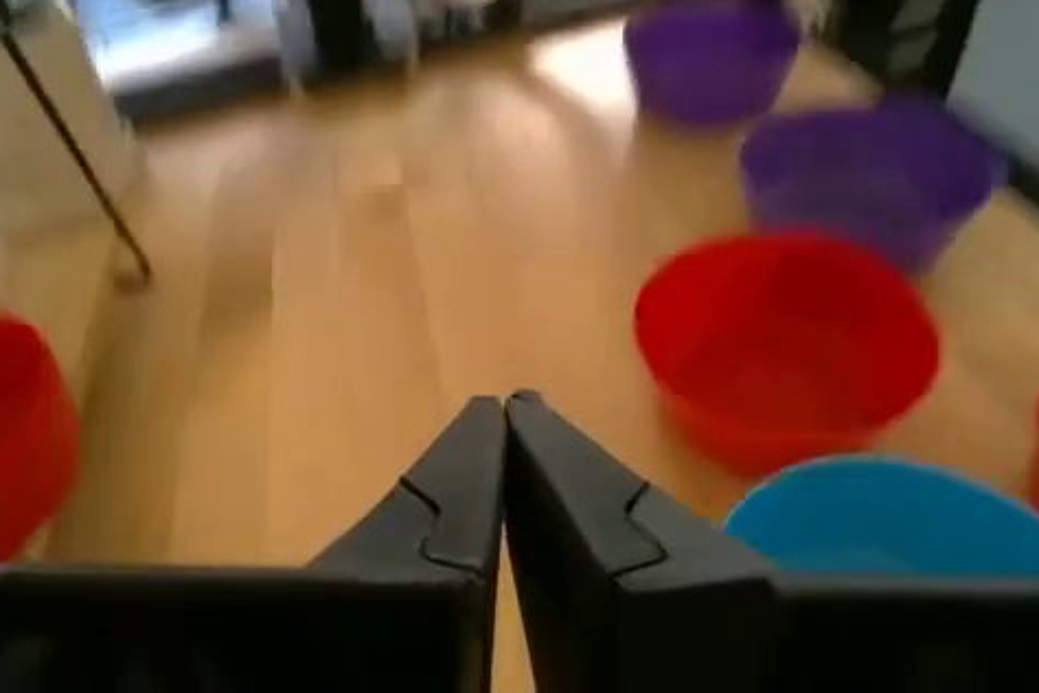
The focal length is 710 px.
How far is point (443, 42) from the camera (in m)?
0.660
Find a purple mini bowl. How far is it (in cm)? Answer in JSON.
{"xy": [709, 47], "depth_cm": 53.3}
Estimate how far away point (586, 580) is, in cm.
6.4
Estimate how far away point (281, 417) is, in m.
0.382
